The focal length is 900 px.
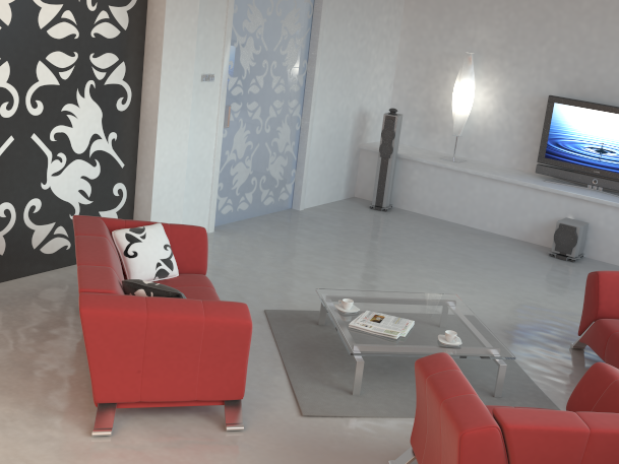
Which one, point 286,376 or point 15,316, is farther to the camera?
point 15,316

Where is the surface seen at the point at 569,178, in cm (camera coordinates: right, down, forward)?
(284, -59, 972)

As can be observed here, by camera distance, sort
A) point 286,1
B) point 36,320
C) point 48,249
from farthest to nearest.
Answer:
point 286,1 > point 48,249 > point 36,320

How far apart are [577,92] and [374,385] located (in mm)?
5342

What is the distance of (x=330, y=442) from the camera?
504 cm

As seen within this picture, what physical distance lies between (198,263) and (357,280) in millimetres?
1893

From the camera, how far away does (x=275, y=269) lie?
7875 millimetres

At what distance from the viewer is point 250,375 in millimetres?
5761

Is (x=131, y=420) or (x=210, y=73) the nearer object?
(x=131, y=420)

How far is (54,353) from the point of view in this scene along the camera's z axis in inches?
227

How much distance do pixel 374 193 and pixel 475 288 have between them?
8.78 feet

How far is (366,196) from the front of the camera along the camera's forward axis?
10829 mm

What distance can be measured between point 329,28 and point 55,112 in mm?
3698

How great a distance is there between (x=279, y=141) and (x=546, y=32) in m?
3.22

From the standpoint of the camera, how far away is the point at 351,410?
5410 mm

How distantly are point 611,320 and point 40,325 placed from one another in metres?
3.96

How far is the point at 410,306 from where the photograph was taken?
6.46m

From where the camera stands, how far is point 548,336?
700 cm

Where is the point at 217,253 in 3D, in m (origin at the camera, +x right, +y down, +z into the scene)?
(-0.83, 0.19, 8.14)

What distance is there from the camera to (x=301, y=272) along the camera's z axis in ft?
25.8

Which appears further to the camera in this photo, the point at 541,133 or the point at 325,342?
the point at 541,133

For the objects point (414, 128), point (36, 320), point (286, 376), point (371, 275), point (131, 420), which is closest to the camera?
point (131, 420)

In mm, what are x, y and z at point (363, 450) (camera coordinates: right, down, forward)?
(298, 1203, 4985)
